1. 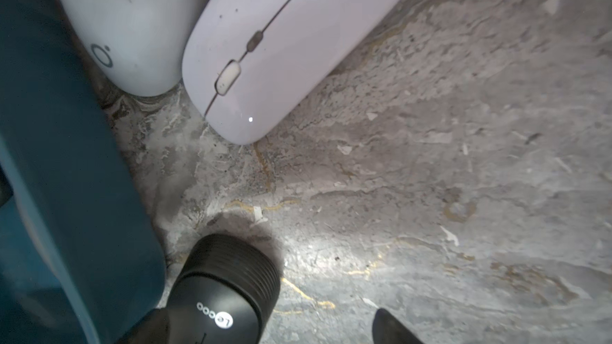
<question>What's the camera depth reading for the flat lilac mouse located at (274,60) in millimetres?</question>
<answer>around 100 mm</answer>
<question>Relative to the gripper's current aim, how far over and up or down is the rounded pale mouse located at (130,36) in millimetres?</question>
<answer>64 mm to the left, then 98 mm up</answer>
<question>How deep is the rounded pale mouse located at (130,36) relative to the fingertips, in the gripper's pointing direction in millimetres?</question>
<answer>around 59 mm</answer>
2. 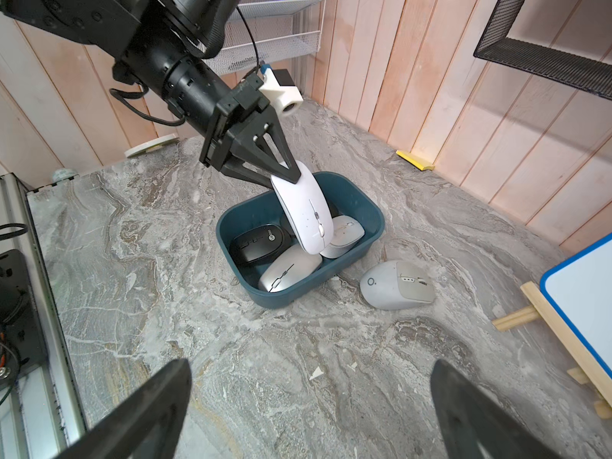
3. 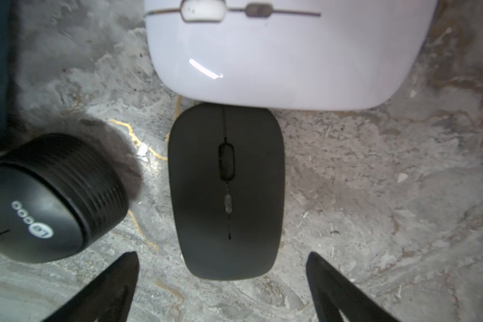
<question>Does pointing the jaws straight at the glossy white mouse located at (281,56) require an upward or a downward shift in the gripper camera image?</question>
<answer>up</answer>
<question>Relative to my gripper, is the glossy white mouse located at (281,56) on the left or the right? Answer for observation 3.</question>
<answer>right</answer>
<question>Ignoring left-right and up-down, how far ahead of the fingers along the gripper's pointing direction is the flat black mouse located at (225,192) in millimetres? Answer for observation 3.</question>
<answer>around 11 mm</answer>
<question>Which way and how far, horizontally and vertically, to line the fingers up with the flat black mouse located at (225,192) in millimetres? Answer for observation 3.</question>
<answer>1 mm to the right, then 34 mm up</answer>
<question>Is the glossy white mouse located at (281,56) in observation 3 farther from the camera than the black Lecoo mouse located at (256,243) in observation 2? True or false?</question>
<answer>false</answer>
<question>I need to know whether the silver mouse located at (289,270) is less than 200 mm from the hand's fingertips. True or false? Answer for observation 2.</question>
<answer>false</answer>
